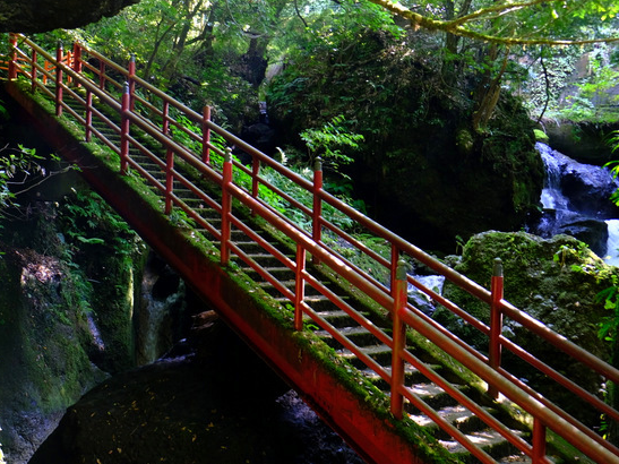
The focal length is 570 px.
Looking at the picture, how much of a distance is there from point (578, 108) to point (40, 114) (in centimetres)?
1821

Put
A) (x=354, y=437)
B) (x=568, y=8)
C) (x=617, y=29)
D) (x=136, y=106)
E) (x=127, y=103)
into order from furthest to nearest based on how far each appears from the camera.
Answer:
(x=617, y=29) > (x=136, y=106) > (x=127, y=103) > (x=568, y=8) > (x=354, y=437)

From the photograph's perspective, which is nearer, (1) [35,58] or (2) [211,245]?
(2) [211,245]

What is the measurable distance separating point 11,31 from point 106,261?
14.8 ft

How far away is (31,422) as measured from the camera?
6.60m

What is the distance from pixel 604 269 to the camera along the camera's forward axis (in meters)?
7.31

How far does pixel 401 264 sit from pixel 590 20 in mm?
10522

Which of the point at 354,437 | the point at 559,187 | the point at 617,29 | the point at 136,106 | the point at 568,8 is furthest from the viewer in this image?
the point at 617,29

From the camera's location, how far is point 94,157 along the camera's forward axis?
687cm

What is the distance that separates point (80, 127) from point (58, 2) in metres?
2.83

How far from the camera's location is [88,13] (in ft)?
17.5

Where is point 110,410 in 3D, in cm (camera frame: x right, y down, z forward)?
(-204, 183, 558)

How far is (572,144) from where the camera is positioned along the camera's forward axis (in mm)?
17147

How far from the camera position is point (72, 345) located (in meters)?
7.80

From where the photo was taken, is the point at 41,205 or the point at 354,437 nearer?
the point at 354,437

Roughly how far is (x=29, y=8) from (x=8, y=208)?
3.75 metres

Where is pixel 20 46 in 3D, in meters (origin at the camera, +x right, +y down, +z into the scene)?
(-4.98, -3.20, 9.44)

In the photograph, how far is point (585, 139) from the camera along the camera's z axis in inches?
671

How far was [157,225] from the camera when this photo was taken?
19.5ft

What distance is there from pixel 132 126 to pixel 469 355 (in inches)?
289

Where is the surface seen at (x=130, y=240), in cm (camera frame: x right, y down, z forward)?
(-305, 14, 940)

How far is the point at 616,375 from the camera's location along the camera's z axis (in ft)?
11.8

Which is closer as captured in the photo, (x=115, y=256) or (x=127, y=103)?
(x=127, y=103)
